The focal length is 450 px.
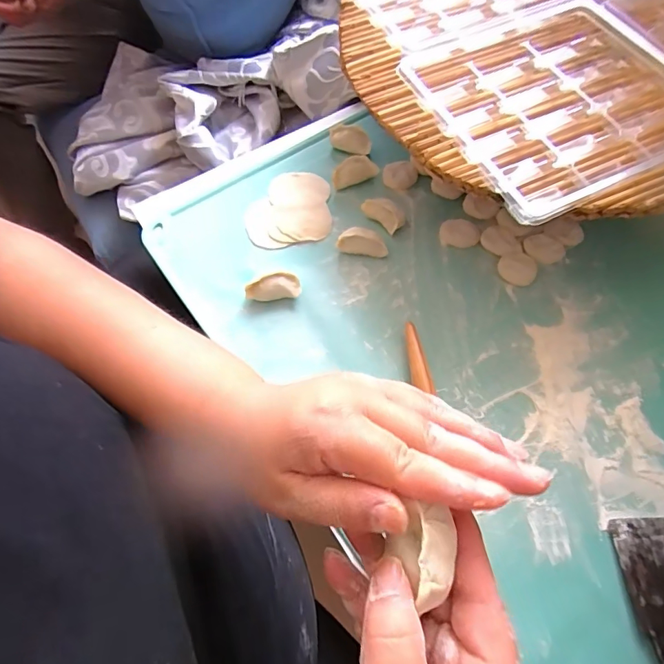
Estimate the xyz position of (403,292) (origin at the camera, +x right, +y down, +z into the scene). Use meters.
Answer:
(0.073, -0.040, 0.459)

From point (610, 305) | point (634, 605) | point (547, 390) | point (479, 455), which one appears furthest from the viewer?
point (610, 305)

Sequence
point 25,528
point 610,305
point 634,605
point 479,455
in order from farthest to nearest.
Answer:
point 610,305 → point 634,605 → point 479,455 → point 25,528

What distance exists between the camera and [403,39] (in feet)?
1.49

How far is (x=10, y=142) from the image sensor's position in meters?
0.75

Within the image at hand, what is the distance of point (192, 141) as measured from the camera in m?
0.63

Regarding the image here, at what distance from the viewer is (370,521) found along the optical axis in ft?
0.57

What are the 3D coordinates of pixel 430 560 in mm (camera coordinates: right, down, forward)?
(37, 87, 171)

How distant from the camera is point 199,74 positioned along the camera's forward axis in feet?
2.16

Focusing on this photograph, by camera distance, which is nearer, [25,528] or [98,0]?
[25,528]

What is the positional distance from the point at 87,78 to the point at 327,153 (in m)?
0.57

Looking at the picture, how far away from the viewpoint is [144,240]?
490 millimetres

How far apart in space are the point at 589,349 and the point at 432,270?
0.17 m

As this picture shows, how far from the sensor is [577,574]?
13.65 inches

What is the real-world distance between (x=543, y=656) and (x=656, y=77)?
496 millimetres

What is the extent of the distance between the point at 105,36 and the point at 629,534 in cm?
105.8

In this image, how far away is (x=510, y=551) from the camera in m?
0.36

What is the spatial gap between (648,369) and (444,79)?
0.34 metres

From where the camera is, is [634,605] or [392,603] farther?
[634,605]

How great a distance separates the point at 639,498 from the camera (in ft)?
1.23

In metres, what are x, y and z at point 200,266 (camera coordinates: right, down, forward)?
(-0.139, -0.069, 0.477)

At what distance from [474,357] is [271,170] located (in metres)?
0.32

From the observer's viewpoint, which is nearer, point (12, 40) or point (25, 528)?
point (25, 528)
